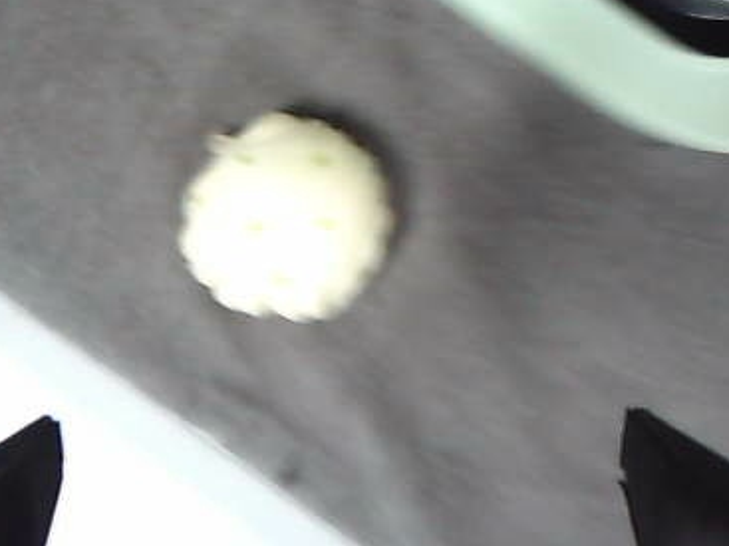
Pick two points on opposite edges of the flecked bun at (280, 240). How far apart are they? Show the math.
Actual size ≈ 5.5 cm
Edge pixels: (260, 316), (314, 120)
Size in the image = √((314 − 260)² + (316 − 120)²) = 203 px
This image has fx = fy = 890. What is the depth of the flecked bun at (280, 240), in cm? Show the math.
Depth = focal length × actual size / size in the image = 890 × 5.5 / 203 = 24.1 cm
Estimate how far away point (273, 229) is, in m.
0.232
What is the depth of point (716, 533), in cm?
9.6
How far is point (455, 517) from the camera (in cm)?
26.7
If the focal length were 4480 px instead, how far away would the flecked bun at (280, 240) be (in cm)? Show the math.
Depth = focal length × actual size / size in the image = 4480 × 5.5 / 203 = 121.4 cm
